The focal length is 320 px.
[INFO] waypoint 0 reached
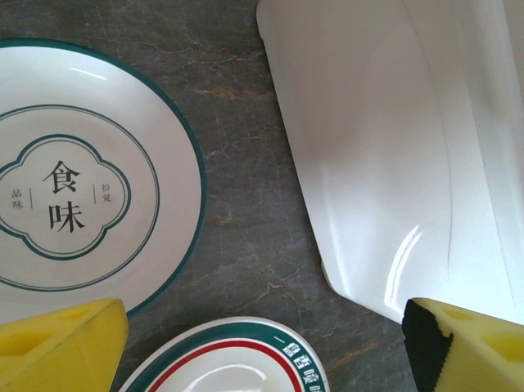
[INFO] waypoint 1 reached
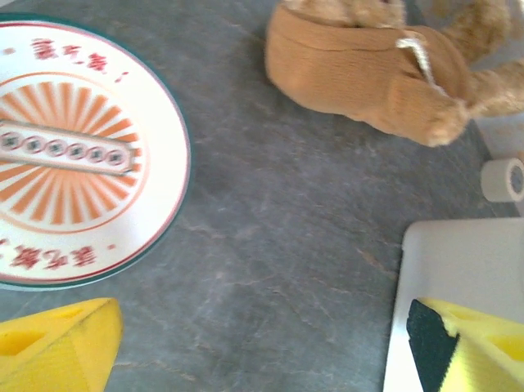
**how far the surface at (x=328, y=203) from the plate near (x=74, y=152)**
About 24.1 cm.

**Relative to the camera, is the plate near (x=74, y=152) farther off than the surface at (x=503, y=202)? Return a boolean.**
false

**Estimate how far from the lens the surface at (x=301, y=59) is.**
The surface at (x=301, y=59) sits about 25.8 cm away.

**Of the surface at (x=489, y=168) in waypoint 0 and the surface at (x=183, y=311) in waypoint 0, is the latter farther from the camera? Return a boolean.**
true

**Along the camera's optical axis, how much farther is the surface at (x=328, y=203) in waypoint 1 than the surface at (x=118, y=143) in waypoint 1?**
10.5 cm behind.

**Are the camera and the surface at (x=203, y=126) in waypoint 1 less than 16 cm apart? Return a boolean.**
false

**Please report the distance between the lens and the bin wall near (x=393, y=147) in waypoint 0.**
It's roughly 18.3 cm from the lens.

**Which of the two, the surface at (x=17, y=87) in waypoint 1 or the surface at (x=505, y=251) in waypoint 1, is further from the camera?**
The surface at (x=505, y=251) in waypoint 1 is further.

